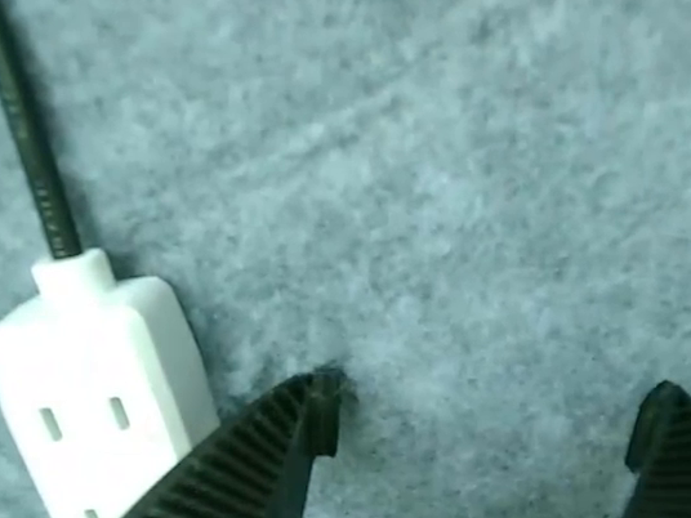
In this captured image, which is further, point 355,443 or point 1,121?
point 355,443

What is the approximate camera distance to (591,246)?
104 mm

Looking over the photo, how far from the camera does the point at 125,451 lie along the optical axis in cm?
11.0

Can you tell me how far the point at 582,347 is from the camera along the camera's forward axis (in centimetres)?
11.2

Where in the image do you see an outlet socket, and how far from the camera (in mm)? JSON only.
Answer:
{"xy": [90, 392], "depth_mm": 106}

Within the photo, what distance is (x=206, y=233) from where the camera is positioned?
0.355 ft

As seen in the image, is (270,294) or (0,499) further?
(0,499)

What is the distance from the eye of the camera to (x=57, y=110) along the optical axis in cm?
10.1

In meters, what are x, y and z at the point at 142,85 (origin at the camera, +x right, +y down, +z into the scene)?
(-0.033, -0.028, 0.099)

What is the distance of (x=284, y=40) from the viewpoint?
0.095 meters

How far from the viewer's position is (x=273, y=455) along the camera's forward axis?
94 millimetres

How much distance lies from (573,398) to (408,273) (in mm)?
45

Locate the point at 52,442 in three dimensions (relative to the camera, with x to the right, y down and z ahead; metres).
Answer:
(-0.054, 0.034, 0.111)

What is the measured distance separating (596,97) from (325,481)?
0.313 ft

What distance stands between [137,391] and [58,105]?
5.0 centimetres

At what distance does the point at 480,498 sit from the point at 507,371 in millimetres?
34

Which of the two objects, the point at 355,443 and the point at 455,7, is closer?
the point at 455,7

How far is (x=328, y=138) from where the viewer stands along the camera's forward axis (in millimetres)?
100
